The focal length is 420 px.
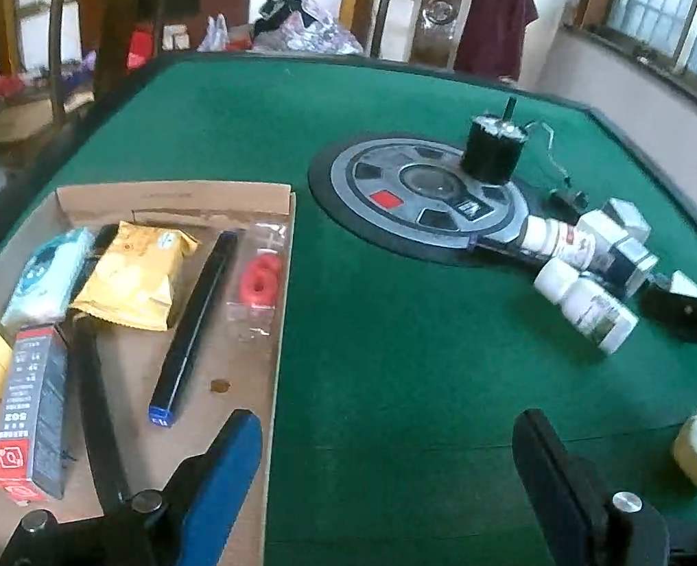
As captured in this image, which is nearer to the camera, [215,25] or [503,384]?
[503,384]

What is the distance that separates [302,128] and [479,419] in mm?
365

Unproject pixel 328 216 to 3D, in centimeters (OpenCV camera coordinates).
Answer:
(-1.6, -5.4, 33.9)

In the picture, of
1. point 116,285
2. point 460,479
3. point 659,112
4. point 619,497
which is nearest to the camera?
point 619,497

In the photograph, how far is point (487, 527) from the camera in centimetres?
17.3

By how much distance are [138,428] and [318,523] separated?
10.2 cm

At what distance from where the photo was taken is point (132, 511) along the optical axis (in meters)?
0.067

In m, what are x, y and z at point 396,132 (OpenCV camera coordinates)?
(0.053, -0.177, 0.470)

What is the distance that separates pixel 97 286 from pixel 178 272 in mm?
54

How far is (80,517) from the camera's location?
0.148 meters

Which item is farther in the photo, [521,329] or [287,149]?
[287,149]

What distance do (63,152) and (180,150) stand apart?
15.3 cm

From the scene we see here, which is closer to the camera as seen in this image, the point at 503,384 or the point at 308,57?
the point at 503,384

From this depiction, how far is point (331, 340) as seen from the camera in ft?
0.817

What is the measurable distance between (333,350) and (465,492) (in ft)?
0.358

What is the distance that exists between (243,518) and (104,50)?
3.398ft

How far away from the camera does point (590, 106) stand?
2.390ft

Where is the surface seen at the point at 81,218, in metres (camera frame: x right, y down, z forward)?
(-0.217, -0.055, 0.291)

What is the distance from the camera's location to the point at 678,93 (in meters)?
1.068

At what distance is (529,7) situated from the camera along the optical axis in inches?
40.28

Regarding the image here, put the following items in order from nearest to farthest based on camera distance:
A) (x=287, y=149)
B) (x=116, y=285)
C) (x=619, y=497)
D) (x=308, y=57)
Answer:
(x=619, y=497), (x=116, y=285), (x=287, y=149), (x=308, y=57)

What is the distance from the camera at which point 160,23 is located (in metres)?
0.905

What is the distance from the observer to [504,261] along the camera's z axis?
0.320 m
